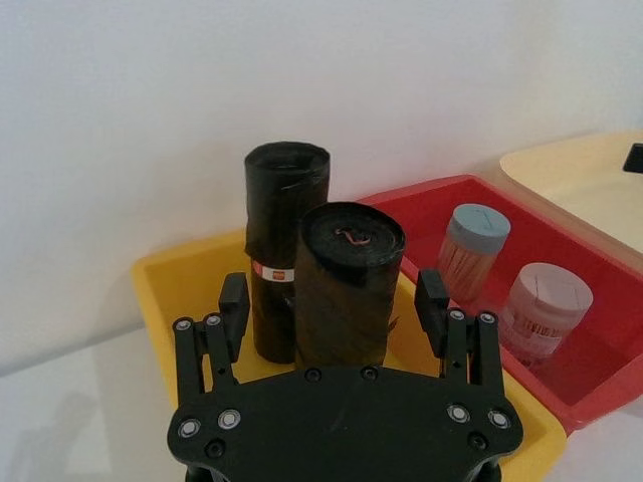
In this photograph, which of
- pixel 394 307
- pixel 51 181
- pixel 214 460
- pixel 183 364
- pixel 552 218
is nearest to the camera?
pixel 214 460

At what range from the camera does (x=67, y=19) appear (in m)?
0.204

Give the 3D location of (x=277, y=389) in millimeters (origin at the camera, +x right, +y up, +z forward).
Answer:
(-12, -41, 106)

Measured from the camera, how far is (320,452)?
9.0 cm

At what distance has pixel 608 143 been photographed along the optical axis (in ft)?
1.828

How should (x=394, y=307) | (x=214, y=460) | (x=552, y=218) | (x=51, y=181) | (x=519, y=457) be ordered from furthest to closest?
(x=552, y=218)
(x=394, y=307)
(x=51, y=181)
(x=519, y=457)
(x=214, y=460)

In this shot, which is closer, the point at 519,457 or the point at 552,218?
the point at 519,457

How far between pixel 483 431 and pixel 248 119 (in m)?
0.253

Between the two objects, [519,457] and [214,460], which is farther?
[519,457]

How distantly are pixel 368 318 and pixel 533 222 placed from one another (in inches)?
11.12

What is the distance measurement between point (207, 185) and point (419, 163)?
0.223m

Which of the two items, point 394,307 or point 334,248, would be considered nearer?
point 334,248

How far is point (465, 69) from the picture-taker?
1.234 feet

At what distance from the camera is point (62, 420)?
262mm

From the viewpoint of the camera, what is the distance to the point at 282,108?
30.1 cm

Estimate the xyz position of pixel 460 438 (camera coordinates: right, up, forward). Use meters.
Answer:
(0.033, -0.049, 0.094)

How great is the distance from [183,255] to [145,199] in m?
0.050

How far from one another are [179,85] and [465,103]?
0.281 meters

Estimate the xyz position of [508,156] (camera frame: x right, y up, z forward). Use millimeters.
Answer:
(214, 91, 454)

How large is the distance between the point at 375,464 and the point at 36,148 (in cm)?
24.2

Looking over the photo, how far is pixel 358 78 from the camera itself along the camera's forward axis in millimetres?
322

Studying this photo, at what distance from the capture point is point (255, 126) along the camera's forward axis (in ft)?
0.971

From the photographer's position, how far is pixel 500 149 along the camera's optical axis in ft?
1.553
